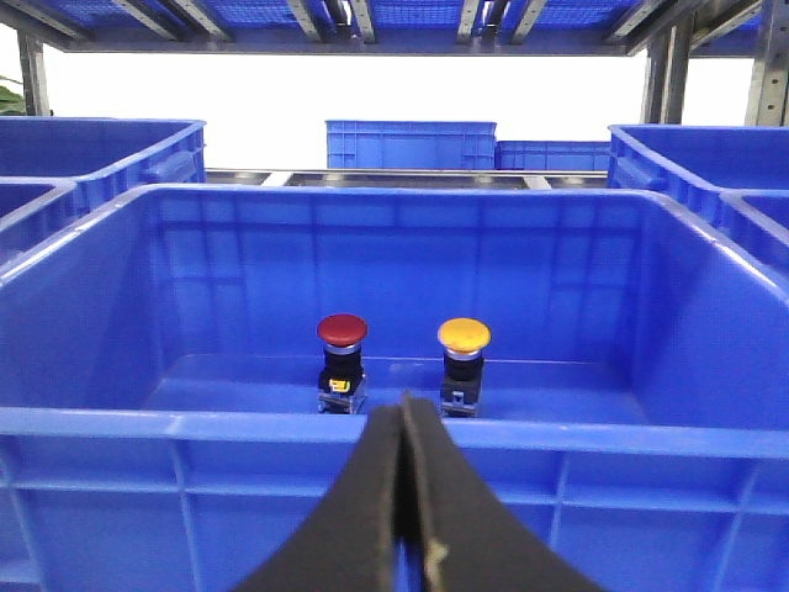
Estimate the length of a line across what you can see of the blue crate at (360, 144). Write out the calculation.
Physical size ~ 42.4 cm
Edge pixels: (328, 144), (494, 146)
Apparent size = sqrt((494 - 328)**2 + (146 - 144)**2) = 166 px
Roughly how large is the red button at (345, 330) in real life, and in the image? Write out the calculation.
Physical size ~ 3.8 cm
Edge pixels: (317, 330), (366, 330)
Apparent size = 366 - 317 = 49 px
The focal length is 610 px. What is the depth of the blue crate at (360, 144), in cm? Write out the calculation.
Depth = focal length * physical size / apparent size = 610 * 42.4 / 166 = 155.8 cm
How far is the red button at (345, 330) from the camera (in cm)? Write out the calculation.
Depth = focal length * physical size / apparent size = 610 * 3.8 / 49 = 47.3 cm
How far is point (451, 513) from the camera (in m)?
0.08
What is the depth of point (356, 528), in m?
0.07
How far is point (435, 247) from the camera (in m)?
0.51
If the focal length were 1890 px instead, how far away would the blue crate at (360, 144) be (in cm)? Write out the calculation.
Depth = focal length * physical size / apparent size = 1890 * 42.4 / 166 = 482.7 cm
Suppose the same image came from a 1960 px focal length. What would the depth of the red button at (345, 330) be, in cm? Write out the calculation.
Depth = focal length * physical size / apparent size = 1960 * 3.8 / 49 = 152.0 cm
